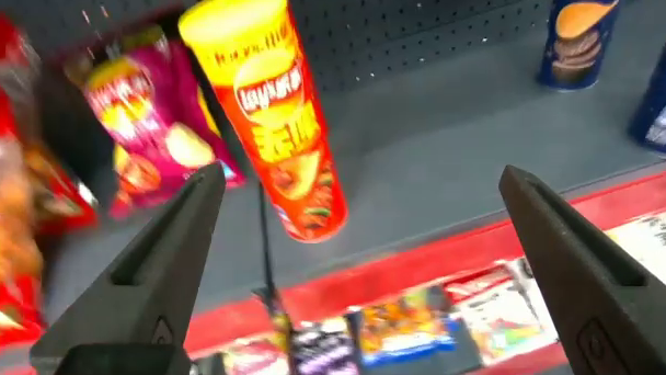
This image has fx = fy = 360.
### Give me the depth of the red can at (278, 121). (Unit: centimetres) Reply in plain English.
Relative to the camera, the red can at (278, 121) sits at a depth of 24.1 cm.

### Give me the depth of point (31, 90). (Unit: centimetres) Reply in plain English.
Relative to the camera, point (31, 90) sits at a depth of 43.0 cm.

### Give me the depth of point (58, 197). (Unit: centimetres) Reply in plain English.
Relative to the camera, point (58, 197) sits at a depth of 42.9 cm.

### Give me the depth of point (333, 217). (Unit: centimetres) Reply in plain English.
Relative to the camera, point (333, 217) sits at a depth of 32.6 cm.

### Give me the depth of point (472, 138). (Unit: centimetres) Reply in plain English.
Relative to the camera, point (472, 138) sits at a depth of 38.5 cm.

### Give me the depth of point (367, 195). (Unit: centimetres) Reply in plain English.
Relative to the camera, point (367, 195) sits at a depth of 36.1 cm.

